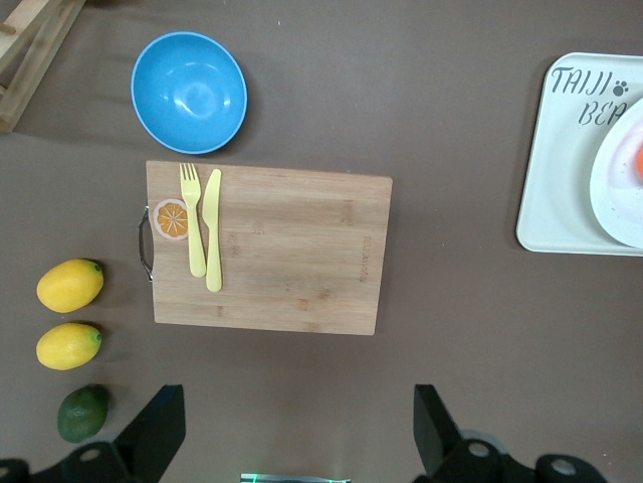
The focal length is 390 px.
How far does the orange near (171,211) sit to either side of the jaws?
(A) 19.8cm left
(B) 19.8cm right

(A)

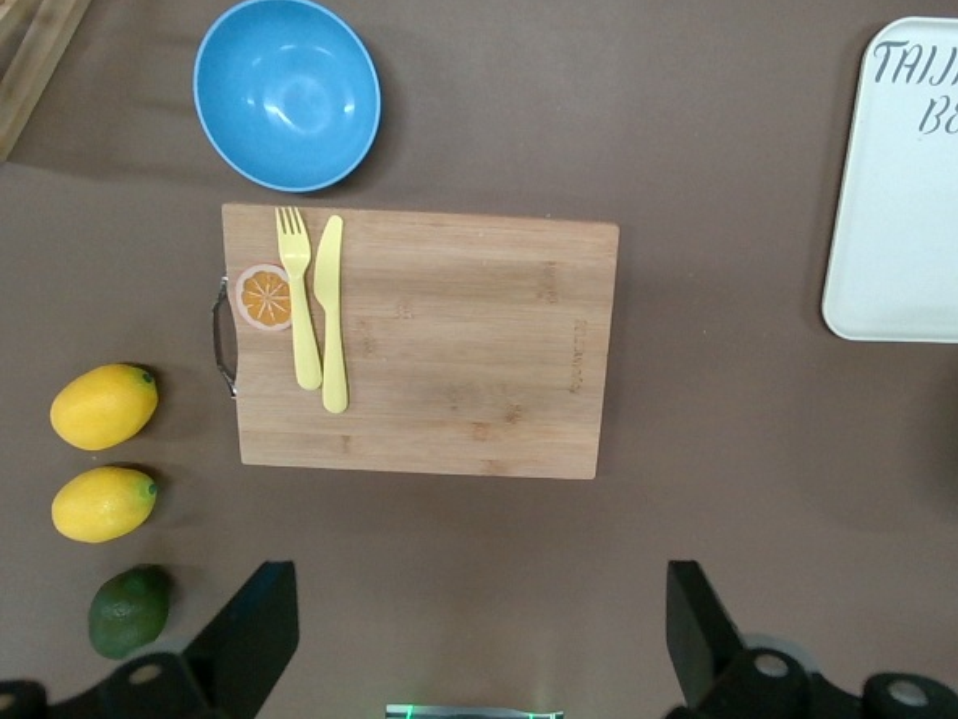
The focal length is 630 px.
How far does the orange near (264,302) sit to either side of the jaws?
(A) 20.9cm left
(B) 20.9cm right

(A)

